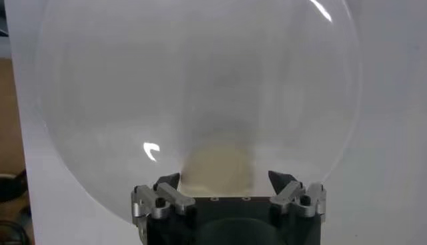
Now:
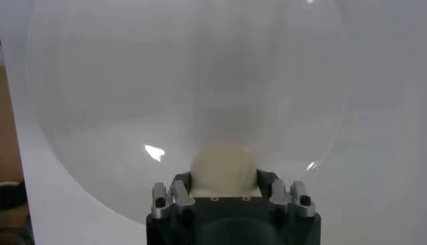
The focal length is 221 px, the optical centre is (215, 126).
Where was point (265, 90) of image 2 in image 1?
[272, 99]
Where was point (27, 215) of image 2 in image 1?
[21, 209]
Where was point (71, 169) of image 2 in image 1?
[74, 169]
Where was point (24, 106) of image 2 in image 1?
[30, 103]
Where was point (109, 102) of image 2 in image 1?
[116, 103]
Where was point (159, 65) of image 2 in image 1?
[168, 69]
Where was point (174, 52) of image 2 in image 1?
[183, 57]
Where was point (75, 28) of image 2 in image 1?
[87, 28]
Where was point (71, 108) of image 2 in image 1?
[77, 108]
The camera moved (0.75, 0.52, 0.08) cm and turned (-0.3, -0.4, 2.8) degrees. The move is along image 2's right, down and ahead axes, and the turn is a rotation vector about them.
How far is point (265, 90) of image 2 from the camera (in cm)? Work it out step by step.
Match in image 1: (272, 99)
Lens distortion: small
Without the rotation = (272, 99) rotated by (0.3, 0.4, -2.8) degrees = (272, 95)
Disparity in x = 272 - 265 = 7 px, too small to triangulate
Estimated depth: about 24.5 cm
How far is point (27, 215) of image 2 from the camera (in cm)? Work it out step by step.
Match in image 1: (21, 209)
Lens distortion: small
Without the rotation = (21, 209) rotated by (0.3, 0.4, -2.8) degrees = (28, 216)
Disparity in x = 28 - 27 = 1 px, too small to triangulate
Estimated depth: about 95.0 cm
